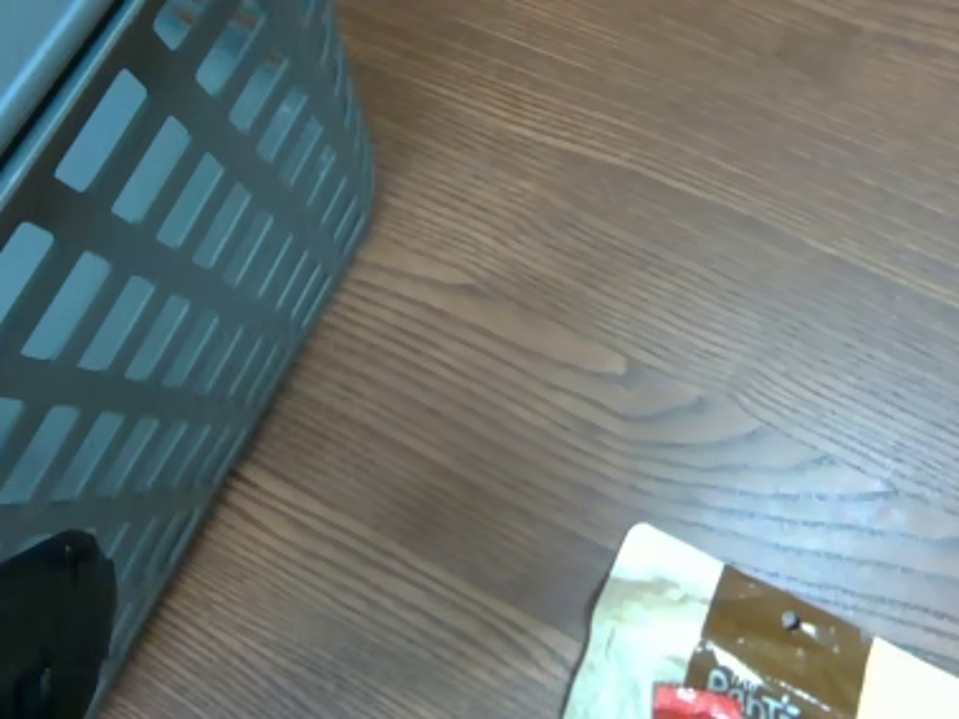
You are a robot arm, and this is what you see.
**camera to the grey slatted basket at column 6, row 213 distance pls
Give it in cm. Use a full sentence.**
Seen from the camera, the grey slatted basket at column 6, row 213 lies at a depth of 14.8 centimetres.

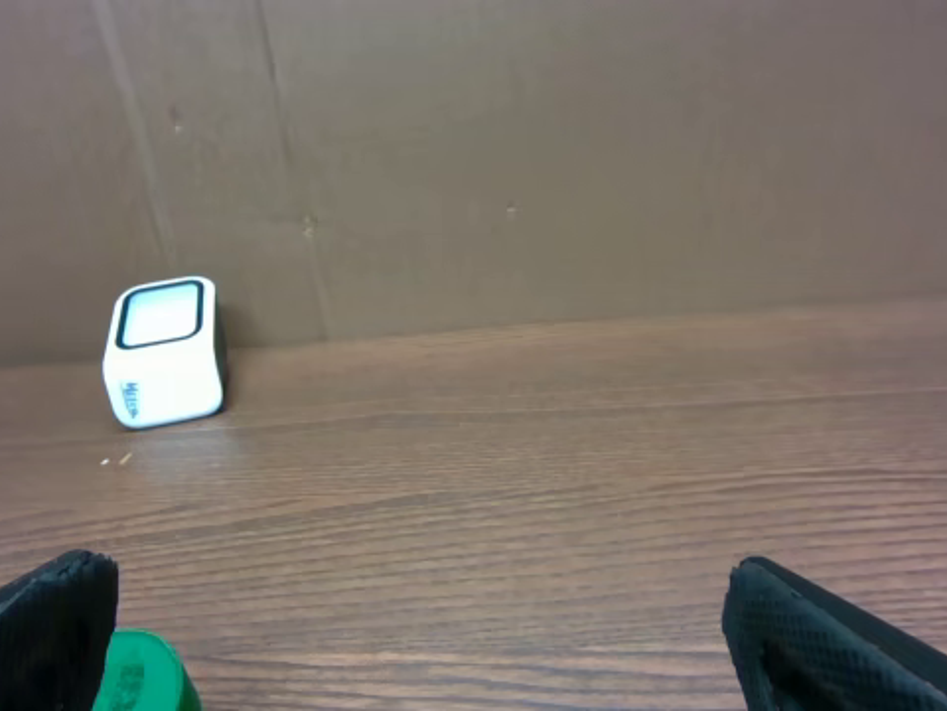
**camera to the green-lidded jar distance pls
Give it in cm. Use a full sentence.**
Seen from the camera, the green-lidded jar lies at a depth of 20.7 centimetres.

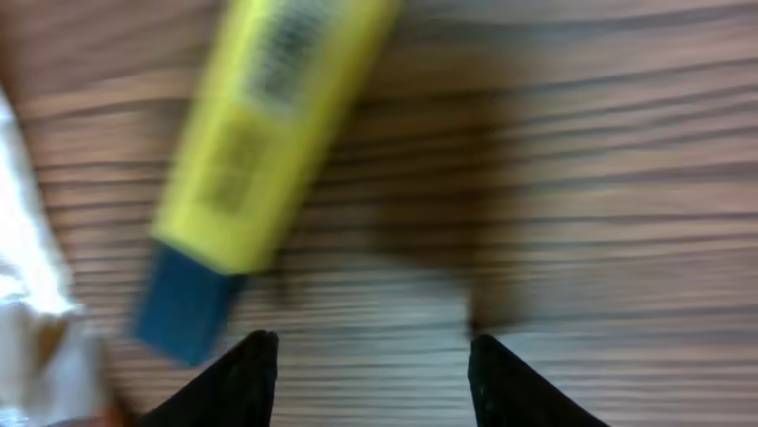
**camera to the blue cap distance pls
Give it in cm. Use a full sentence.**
Seen from the camera, the blue cap lies at a depth of 9.4 centimetres.

